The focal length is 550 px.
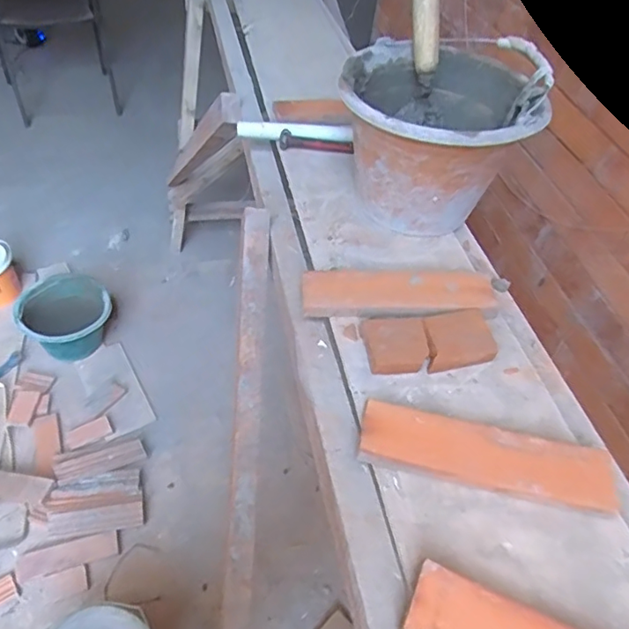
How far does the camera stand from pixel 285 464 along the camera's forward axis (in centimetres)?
151.7

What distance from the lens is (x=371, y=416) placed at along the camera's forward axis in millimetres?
511

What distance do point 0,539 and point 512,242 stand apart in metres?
1.37

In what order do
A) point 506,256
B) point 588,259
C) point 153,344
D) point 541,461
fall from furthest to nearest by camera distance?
point 153,344
point 506,256
point 588,259
point 541,461

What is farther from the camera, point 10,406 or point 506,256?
point 10,406

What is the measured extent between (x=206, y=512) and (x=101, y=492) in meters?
0.28

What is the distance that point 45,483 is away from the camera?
1.39m

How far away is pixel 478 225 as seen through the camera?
1166 mm

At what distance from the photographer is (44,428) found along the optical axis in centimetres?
152.8

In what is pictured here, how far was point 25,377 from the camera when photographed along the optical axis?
1.63 m

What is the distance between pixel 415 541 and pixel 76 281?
149.8cm

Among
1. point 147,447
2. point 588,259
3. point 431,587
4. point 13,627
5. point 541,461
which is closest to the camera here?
point 431,587

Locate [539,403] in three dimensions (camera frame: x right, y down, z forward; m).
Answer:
(0.229, 0.090, 0.556)

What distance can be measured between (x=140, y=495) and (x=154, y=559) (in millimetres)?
171

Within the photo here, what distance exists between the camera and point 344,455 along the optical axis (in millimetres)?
516

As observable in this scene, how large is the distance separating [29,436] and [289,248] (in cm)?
116.9

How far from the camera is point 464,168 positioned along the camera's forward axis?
2.075ft

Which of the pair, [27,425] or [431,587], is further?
[27,425]

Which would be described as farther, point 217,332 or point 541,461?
point 217,332

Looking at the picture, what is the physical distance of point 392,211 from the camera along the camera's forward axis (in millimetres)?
705

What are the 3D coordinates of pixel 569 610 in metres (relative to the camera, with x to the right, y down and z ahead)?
(0.200, 0.233, 0.429)

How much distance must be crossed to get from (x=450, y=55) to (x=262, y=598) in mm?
1235

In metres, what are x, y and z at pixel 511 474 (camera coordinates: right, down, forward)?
(0.177, 0.143, 0.490)
